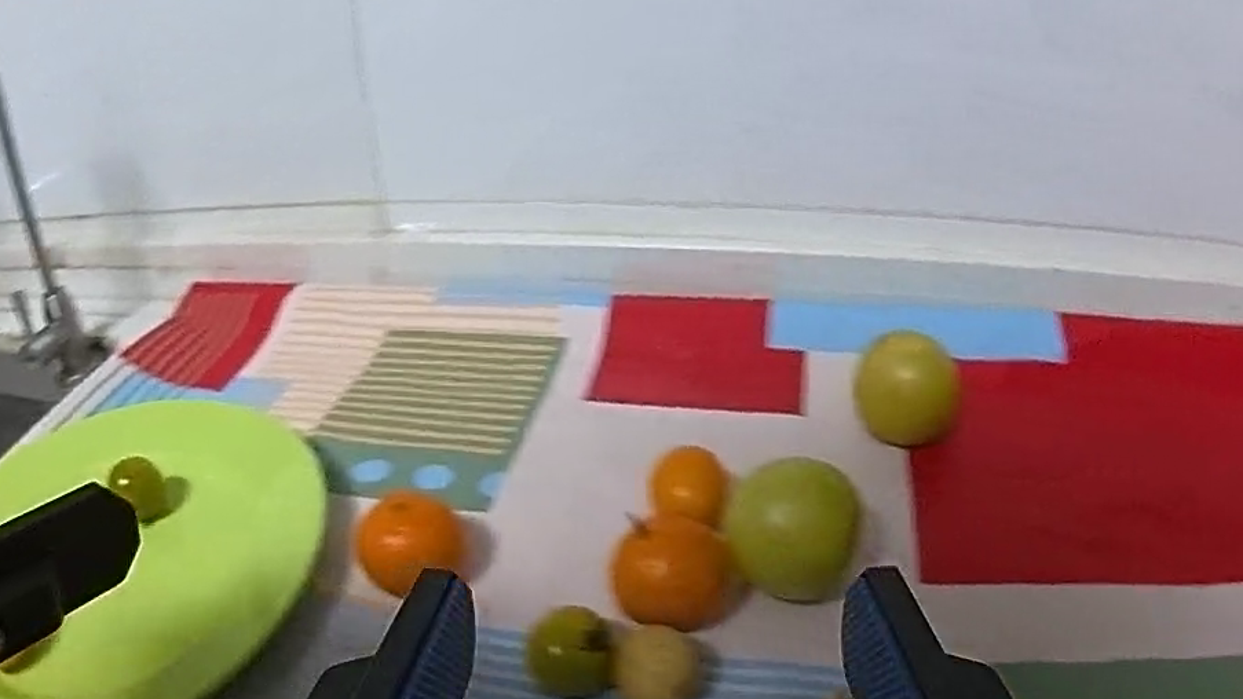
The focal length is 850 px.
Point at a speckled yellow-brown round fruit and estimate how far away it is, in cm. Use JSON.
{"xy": [657, 661], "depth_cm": 24.7}
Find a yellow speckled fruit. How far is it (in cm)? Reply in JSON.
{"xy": [130, 475], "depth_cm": 31.6}
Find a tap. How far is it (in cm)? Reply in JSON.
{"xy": [61, 344], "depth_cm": 45.8}
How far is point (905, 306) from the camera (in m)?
0.44
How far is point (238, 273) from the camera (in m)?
0.52
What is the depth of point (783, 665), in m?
0.27
